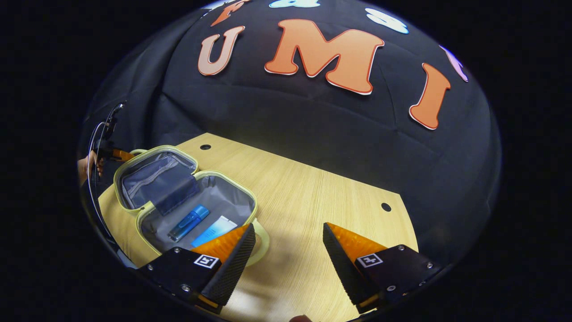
What is the depth value of the pale wooden table near x=313, y=197?
(1) 1729mm
(2) 464mm
(3) 895mm
(4) 3339mm
(2) 464mm
Estimate, in the real 3D scene, the distance from the light-blue tube near x=214, y=231 to pixel x=166, y=161.
(1) 1050mm
(2) 341mm
(3) 598mm
(4) 1842mm
(2) 341mm
What's the range from the camera to pixel x=354, y=91?
(1) 519mm
(2) 1088mm
(3) 359mm
(4) 752mm
(3) 359mm
Can you tell how much farther the camera is from pixel x=234, y=199 than from the light-blue tube near x=214, y=231?
(1) 46mm
(2) 99mm
(2) 99mm
Depth of the blue bottle near x=188, y=222 from the viewer?
(1) 517mm
(2) 243mm
(2) 243mm
distance from pixel x=339, y=114 to the blue bottle near x=188, y=222?
(1) 256mm
(2) 550mm
(2) 550mm
Can you tell me which is farther away, pixel x=356, y=127 or pixel x=230, y=180?
(1) pixel x=356, y=127
(2) pixel x=230, y=180
(1) pixel x=356, y=127
